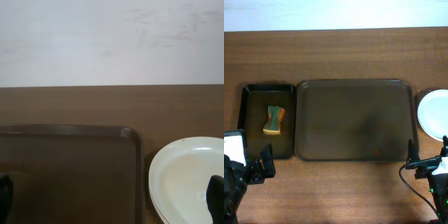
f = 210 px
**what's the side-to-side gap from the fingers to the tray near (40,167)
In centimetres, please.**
left 11.5 cm

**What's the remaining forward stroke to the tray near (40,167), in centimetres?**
19.7 cm

